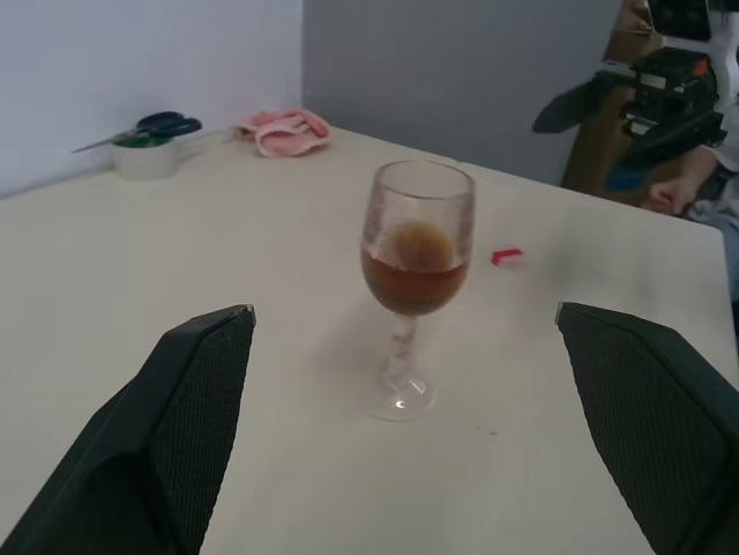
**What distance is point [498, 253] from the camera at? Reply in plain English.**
The camera sees point [498, 253] at a depth of 52.2 cm.

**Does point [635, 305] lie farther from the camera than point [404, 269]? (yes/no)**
Yes.

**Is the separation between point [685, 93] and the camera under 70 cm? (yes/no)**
Yes.

